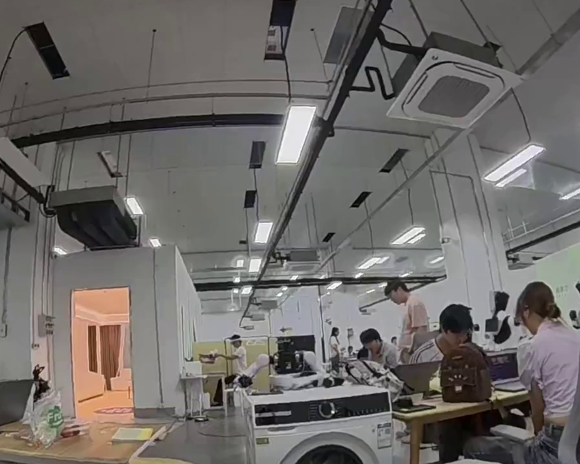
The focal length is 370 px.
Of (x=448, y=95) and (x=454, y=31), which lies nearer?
(x=448, y=95)

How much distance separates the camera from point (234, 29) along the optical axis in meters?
4.604

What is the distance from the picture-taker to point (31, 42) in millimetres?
3891

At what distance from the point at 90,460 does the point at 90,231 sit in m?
5.240

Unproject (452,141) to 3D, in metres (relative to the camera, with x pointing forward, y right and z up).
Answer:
(5.744, 2.665, 1.596)

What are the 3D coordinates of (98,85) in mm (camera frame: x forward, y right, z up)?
(4999, -2817, 2430)

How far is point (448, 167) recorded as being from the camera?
7.039m

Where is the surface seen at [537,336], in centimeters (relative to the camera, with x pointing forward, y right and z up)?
(134.9, 110.0, -38.6)

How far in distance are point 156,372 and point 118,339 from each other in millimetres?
964

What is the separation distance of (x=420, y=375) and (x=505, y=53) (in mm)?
5415

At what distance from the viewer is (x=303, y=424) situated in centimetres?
127.3

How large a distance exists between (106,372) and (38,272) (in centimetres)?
216.1

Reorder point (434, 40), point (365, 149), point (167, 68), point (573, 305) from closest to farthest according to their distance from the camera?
1. point (434, 40)
2. point (573, 305)
3. point (167, 68)
4. point (365, 149)

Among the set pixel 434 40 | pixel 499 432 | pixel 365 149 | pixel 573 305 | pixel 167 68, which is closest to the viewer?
pixel 499 432

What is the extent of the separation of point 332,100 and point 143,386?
5.192 metres

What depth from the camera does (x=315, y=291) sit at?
8.536m

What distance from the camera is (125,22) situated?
4084 millimetres

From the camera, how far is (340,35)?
4906 millimetres

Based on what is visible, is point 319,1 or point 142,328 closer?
point 319,1

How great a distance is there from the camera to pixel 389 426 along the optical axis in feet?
4.371

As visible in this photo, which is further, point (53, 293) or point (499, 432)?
point (53, 293)

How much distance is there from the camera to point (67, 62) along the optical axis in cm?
440.5

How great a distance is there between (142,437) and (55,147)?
6.009m
